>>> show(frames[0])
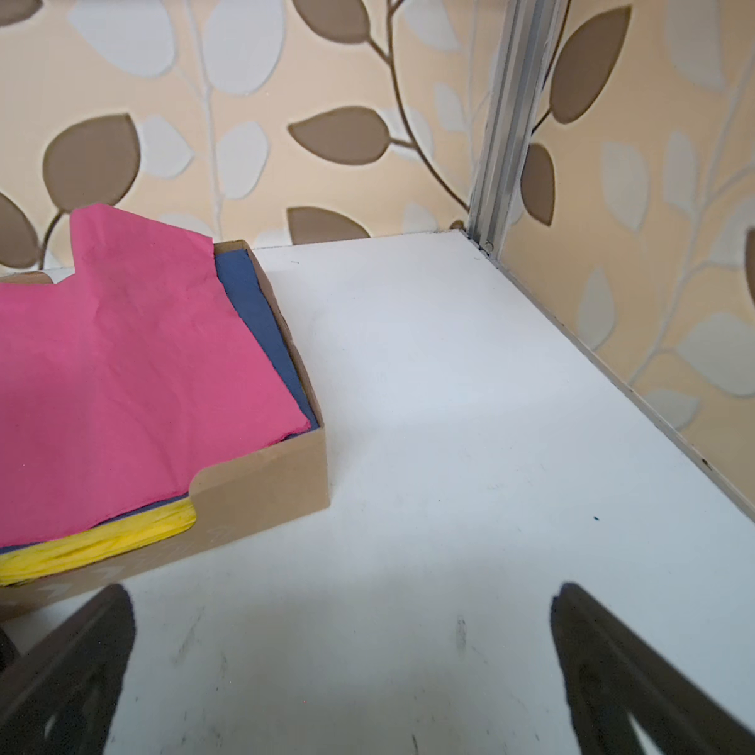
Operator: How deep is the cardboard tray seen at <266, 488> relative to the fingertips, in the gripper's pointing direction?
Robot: 9.1 centimetres.
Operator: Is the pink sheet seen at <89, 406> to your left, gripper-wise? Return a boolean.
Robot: True
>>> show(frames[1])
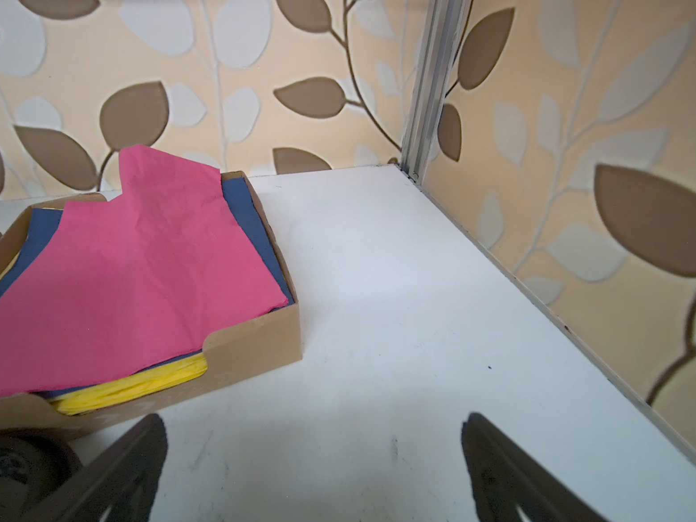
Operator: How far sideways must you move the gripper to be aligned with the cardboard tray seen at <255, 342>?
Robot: Left by 3.7 centimetres.
